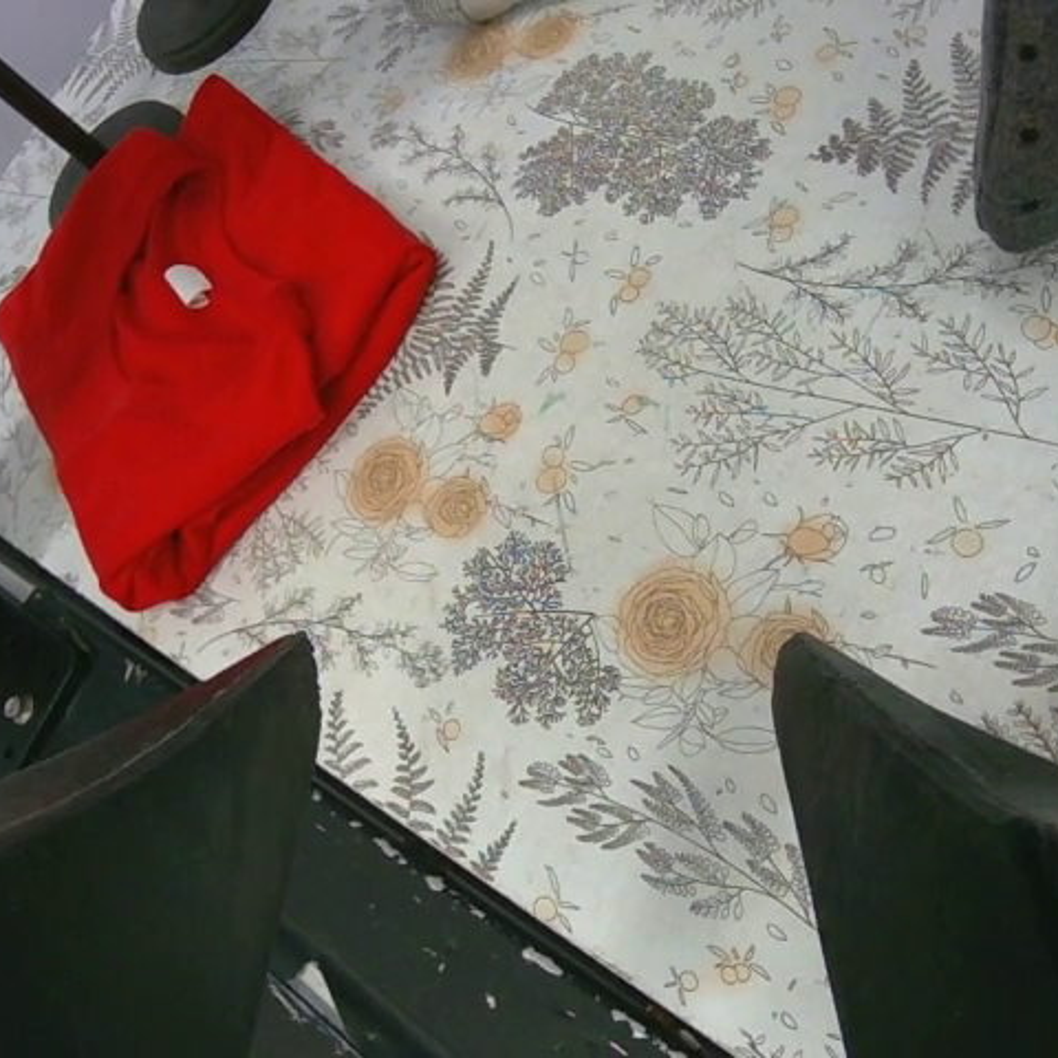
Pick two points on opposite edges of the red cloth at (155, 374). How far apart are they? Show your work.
Physical size ≈ 20.6 cm
Edges: (64, 488), (325, 163)
Size in the image = sqrt((325 - 64)^2 + (488 - 163)^2) = 417 px
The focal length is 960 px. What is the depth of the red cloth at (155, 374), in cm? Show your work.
Distance from the camera = focal length * physical size / size in the image = 960 * 20.6 / 417 = 47.4 cm
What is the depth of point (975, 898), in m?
0.079
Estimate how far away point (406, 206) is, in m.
0.465
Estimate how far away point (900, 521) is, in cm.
30.6
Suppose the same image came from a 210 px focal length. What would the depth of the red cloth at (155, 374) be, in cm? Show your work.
Distance from the camera = focal length * physical size / size in the image = 210 * 20.6 / 417 = 10.4 cm
